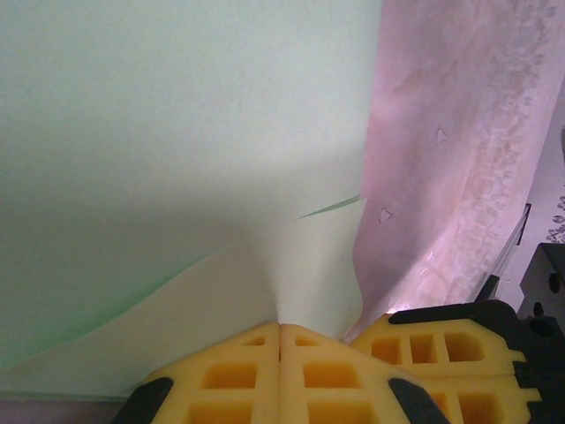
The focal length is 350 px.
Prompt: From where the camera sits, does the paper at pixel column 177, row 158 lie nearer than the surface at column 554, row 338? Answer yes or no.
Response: yes

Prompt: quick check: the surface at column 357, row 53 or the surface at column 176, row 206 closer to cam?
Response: The nearer to the camera, of the surface at column 357, row 53 and the surface at column 176, row 206, is the surface at column 176, row 206.

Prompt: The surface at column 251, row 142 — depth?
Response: Seen from the camera, the surface at column 251, row 142 lies at a depth of 7.0cm.

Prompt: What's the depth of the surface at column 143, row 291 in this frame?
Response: Relative to the camera, the surface at column 143, row 291 sits at a depth of 6.0cm.

